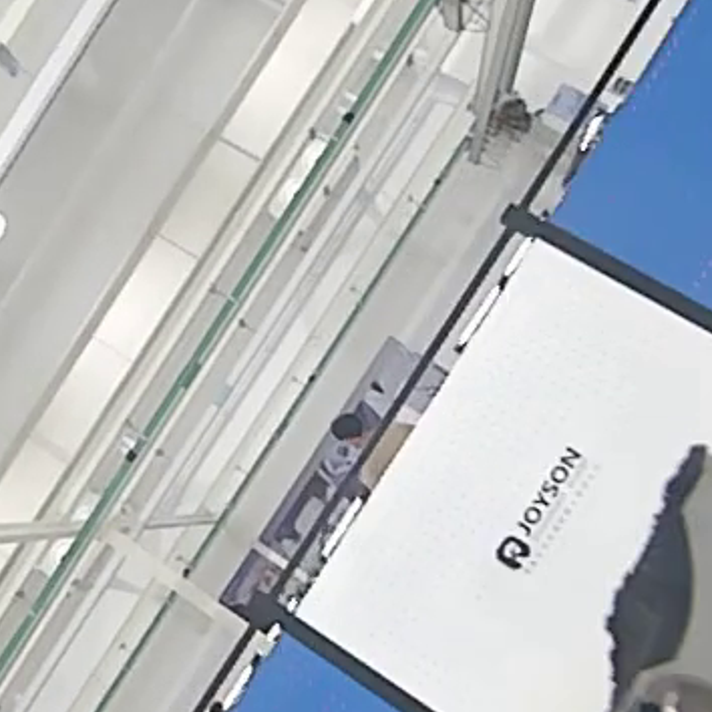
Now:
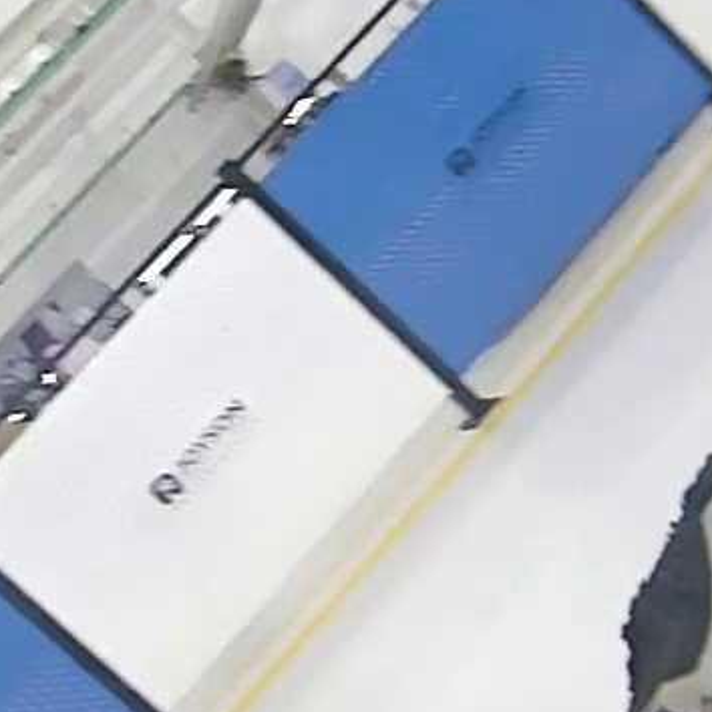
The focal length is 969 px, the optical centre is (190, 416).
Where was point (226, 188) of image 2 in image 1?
[513, 231]
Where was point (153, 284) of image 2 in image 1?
[465, 343]
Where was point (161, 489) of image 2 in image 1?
[508, 554]
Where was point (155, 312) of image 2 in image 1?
[467, 371]
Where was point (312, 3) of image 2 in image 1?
[583, 21]
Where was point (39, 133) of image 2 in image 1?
[328, 224]
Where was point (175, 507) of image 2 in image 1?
[526, 571]
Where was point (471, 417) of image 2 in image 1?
out of view
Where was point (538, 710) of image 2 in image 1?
out of view
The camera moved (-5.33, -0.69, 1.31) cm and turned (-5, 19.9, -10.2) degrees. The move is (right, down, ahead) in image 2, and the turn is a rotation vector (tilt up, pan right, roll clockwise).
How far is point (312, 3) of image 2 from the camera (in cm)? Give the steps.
In image 1: (583, 21)
Lens distortion: too large to triangulate
Depth by eye ≈ 532.3 cm
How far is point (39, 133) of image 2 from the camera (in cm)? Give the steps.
In image 1: (328, 224)
Lens distortion: small
With the camera's turn undone = (328, 224) rotated by (5, -19.9, 10.2) degrees = (30, 131)
Parallax in x = 30 - 39 = -9 px, too small to triangulate
Depth by eye ≈ 543.7 cm
